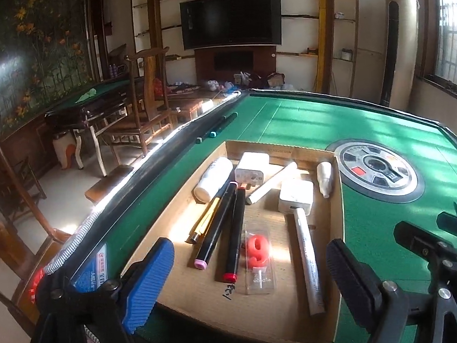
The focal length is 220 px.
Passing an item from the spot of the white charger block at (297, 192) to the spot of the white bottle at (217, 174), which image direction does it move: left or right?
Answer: left
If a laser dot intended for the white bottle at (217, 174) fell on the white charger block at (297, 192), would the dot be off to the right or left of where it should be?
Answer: right
